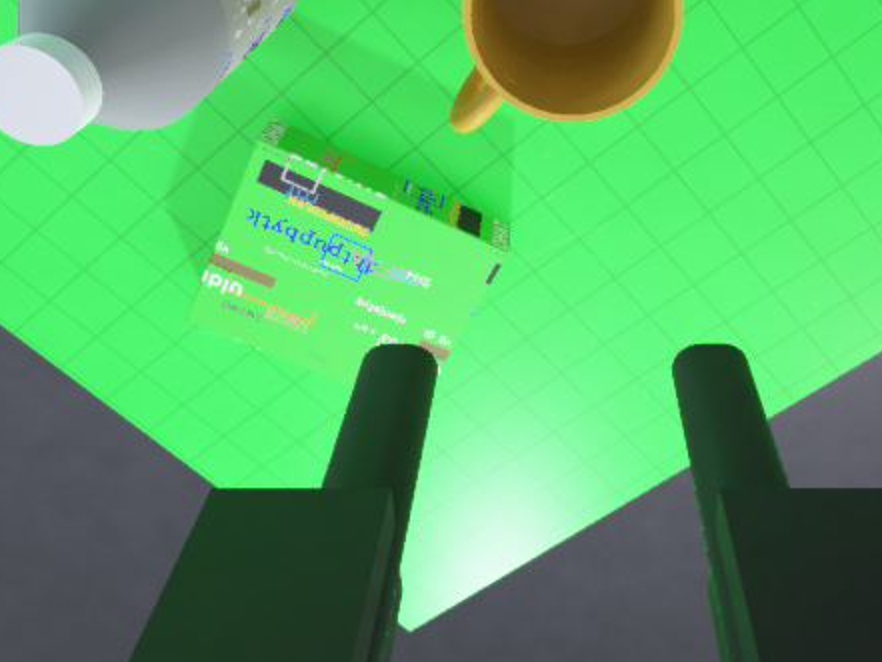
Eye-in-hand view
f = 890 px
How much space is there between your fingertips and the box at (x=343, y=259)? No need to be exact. 332 millimetres in a straight line.
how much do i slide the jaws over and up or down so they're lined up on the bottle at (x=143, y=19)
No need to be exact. That's 132 millimetres left and 23 millimetres up.
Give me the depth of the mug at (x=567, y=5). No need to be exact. Depth: 433 millimetres.
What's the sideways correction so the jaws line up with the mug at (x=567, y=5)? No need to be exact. It comes to 6 millimetres right.
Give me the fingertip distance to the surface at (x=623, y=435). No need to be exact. Approximately 425 millimetres.
